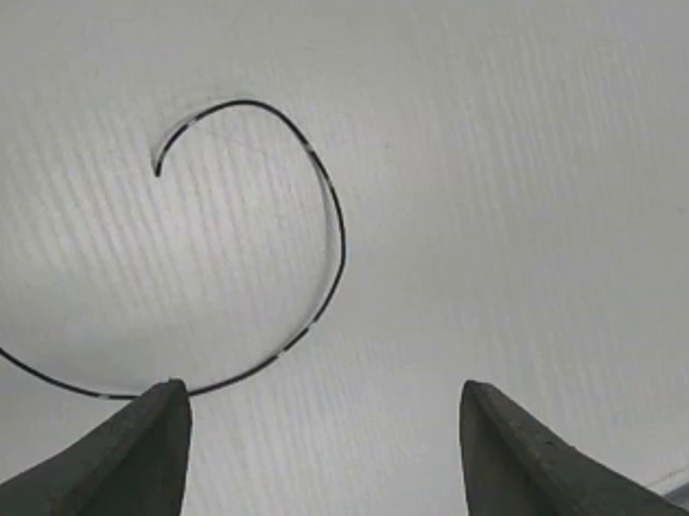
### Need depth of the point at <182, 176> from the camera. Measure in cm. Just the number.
25.7

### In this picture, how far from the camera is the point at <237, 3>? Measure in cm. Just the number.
26.2

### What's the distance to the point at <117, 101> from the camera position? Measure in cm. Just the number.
24.9

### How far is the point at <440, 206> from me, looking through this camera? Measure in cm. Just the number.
29.4

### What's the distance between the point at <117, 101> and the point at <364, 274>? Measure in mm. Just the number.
96

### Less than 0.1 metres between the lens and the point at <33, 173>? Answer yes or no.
no

